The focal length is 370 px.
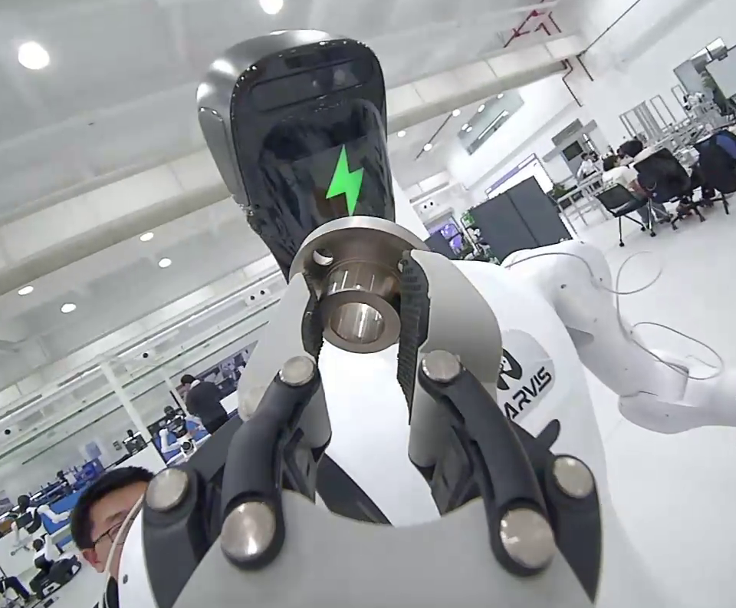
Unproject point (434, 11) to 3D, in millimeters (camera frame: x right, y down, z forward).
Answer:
(841, -3899, 4561)

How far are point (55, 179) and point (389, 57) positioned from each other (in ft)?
14.28

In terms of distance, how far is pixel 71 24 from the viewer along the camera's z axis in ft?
9.30

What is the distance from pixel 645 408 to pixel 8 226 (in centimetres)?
563.4

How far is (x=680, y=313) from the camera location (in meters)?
2.28

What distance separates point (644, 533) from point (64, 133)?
209.97 inches

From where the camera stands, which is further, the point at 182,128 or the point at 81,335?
the point at 81,335

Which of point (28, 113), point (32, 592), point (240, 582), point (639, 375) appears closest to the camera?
point (240, 582)

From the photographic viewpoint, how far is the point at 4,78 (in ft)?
9.57

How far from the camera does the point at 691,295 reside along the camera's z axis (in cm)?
238.6

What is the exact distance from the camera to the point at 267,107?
0.28 metres

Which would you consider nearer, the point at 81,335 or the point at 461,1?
the point at 461,1

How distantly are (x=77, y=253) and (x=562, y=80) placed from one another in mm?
7944

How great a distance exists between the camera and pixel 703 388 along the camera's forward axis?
1.515ft

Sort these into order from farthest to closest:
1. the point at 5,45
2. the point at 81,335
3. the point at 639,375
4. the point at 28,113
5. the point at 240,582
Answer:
the point at 81,335 → the point at 28,113 → the point at 5,45 → the point at 639,375 → the point at 240,582

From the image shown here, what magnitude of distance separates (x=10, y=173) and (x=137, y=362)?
126.92 inches

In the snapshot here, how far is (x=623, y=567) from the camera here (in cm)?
33.7

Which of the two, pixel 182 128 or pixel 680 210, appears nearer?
pixel 680 210

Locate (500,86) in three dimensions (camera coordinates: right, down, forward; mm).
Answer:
(2231, -3764, 5971)

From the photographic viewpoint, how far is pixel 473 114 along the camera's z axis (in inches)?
248.97

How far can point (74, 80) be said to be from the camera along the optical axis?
3277mm

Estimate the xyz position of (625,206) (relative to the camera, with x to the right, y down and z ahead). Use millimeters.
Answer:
(2674, -1009, 3580)

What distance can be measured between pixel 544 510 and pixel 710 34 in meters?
7.54
